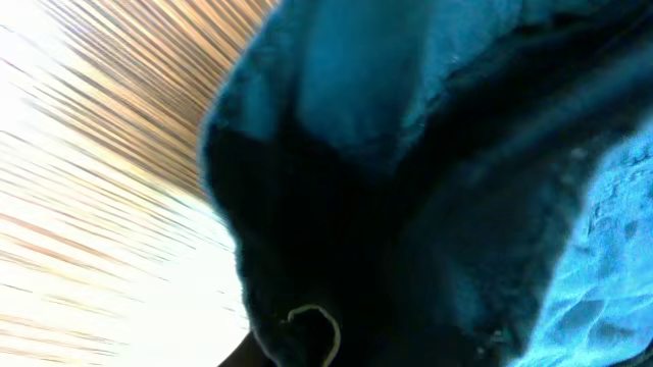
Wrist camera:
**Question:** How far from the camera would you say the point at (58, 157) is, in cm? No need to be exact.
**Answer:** 7 centimeters

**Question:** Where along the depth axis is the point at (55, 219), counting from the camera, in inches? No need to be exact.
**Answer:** 3 inches

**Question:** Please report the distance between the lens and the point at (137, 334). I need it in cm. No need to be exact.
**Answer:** 10 centimeters

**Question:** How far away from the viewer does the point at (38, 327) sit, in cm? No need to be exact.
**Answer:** 9 centimeters

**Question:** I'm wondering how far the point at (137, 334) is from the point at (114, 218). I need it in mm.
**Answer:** 43 millimeters

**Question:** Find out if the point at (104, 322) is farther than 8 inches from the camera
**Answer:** no

